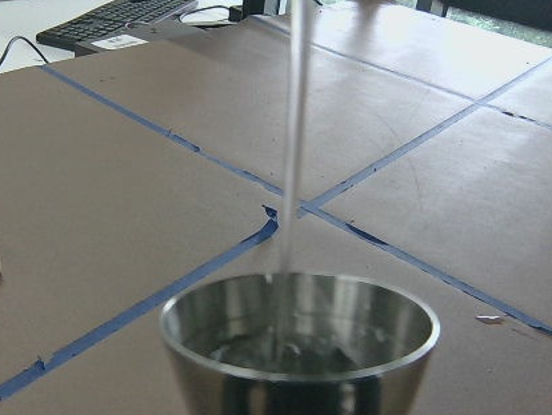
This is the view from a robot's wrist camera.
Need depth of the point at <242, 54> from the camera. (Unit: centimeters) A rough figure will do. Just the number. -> 86
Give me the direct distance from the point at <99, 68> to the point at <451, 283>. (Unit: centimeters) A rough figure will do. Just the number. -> 49
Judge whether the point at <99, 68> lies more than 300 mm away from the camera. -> yes
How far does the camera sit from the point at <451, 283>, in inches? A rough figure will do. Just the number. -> 19
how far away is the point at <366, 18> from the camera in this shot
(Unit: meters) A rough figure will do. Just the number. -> 1.14
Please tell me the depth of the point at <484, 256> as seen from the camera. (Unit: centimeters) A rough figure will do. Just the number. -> 51
